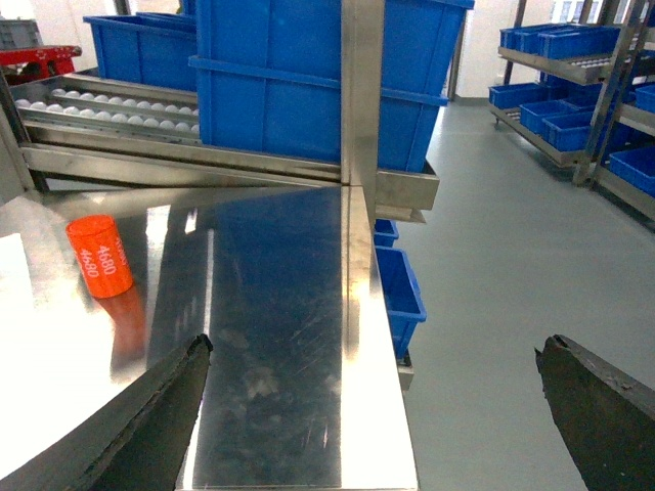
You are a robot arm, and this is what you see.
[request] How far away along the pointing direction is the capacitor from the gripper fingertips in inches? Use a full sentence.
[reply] The forward offset of the capacitor from the gripper's fingertips along the approach axis is 11.5 inches.
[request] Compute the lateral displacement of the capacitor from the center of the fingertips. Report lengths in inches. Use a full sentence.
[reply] Centering the tool tip on the capacitor calls for a sideways translation of 10.3 inches left.
